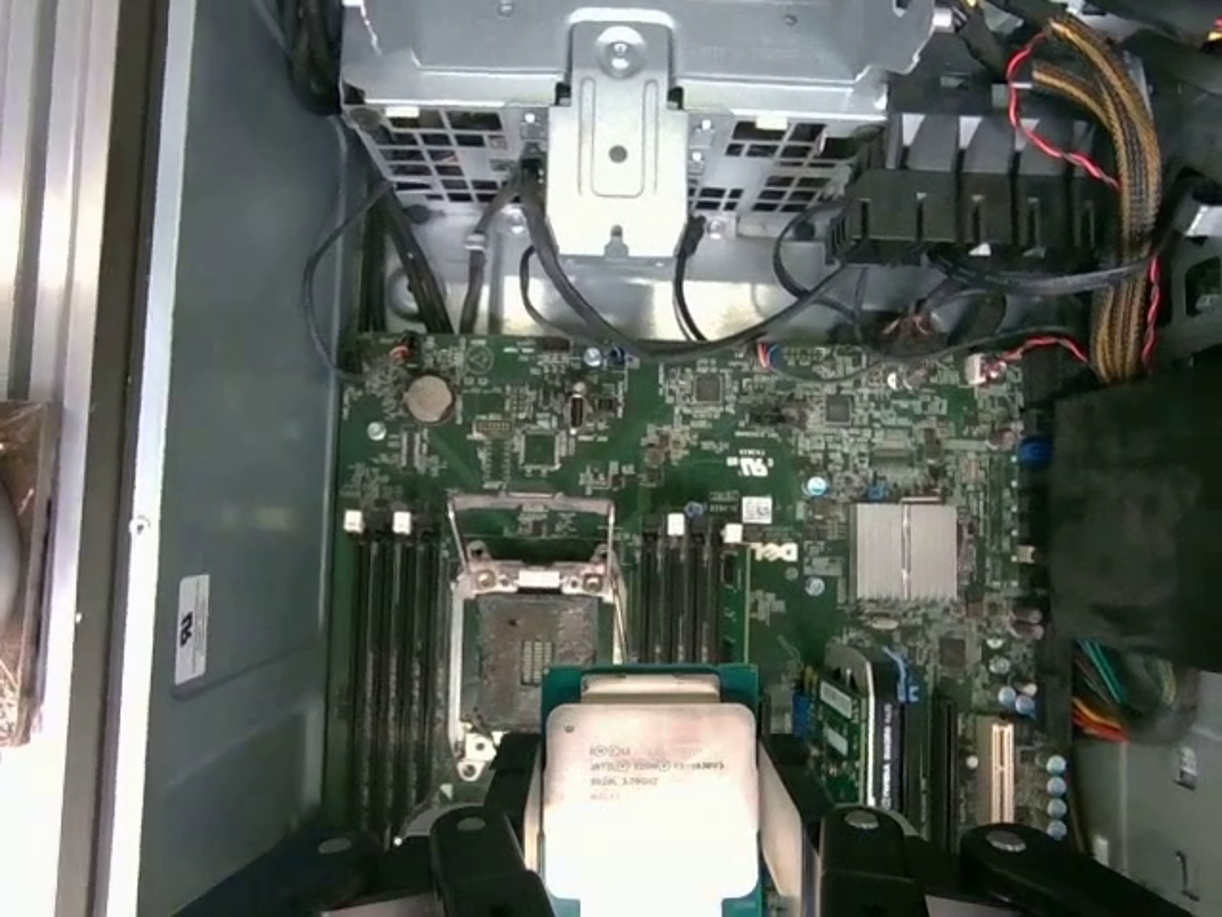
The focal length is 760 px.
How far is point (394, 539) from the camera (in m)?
0.327
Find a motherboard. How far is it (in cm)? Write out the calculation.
Location: (799, 514)
Opposite edges: (332, 585), (1027, 597)
Size in the image = sqrt((1027 - 332)**2 + (597 - 585)**2) = 695 px
True size ~ 30.5 cm
Distance from the camera = focal length * true size / size in the image = 760 * 30.5 / 695 = 33.4 cm
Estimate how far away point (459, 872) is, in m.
0.096
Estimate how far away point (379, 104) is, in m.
0.264
